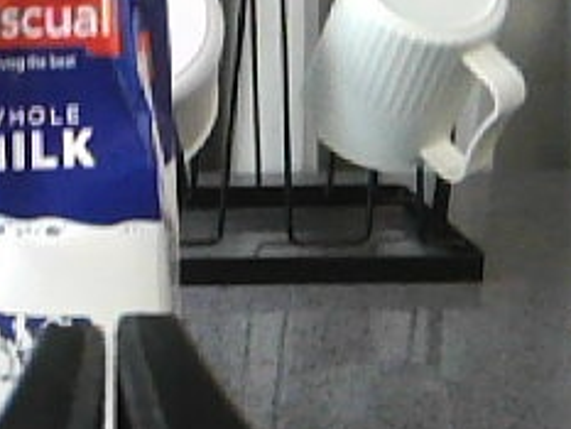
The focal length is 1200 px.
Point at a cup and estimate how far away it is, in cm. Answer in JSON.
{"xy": [408, 52], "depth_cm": 56.0}
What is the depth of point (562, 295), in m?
0.594
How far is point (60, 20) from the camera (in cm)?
33.9
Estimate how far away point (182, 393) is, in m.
0.098
